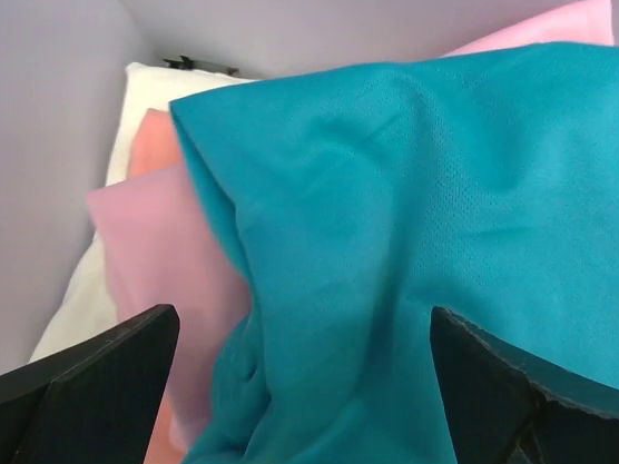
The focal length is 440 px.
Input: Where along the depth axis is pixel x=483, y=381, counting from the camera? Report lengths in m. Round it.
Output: Maybe 0.10 m.
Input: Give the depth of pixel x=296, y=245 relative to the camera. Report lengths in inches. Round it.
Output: Somewhere near 6 in.
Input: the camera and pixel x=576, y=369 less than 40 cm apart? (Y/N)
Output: Y.
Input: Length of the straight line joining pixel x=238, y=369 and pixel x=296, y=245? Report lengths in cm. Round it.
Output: The distance is about 5 cm.
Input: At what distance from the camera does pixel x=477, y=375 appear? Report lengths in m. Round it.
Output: Maybe 0.10 m.
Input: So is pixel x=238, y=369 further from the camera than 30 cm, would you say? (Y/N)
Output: N.
